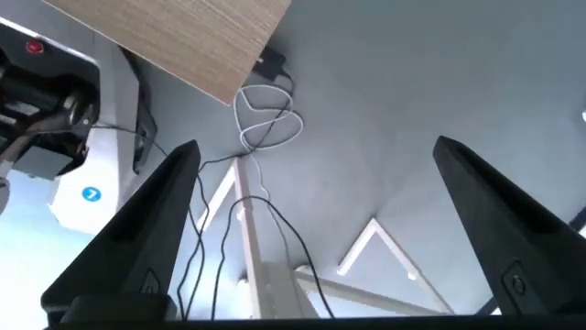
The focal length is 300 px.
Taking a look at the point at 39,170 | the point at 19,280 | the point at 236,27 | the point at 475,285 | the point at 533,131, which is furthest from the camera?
the point at 475,285

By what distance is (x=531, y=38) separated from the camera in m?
1.232

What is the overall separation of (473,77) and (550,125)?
0.558 m

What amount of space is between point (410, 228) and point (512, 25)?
96.1 centimetres

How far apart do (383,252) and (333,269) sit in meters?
0.267

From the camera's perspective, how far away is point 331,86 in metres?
1.109

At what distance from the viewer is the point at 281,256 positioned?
1403 millimetres

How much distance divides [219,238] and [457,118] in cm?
114.9

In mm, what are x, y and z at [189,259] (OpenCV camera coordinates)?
(-439, 408, 1272)

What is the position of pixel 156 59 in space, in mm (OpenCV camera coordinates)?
(-133, -102, 292)

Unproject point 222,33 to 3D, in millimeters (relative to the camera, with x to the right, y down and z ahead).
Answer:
(-70, -129, 296)

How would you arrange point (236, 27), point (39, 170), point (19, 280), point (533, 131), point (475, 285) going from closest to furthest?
point (236, 27) → point (39, 170) → point (19, 280) → point (533, 131) → point (475, 285)

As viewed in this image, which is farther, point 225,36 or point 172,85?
point 172,85

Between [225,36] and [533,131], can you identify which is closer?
[225,36]

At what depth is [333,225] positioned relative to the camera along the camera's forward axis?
135.4cm

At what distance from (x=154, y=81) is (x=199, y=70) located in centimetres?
76.1

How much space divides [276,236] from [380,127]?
0.650 metres

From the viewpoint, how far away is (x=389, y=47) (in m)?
1.106

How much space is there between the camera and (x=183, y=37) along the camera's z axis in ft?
0.952

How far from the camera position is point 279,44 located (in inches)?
39.71

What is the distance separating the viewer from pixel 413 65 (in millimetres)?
1158

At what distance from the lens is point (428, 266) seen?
1.611 meters

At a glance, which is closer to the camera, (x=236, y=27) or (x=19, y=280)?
(x=236, y=27)
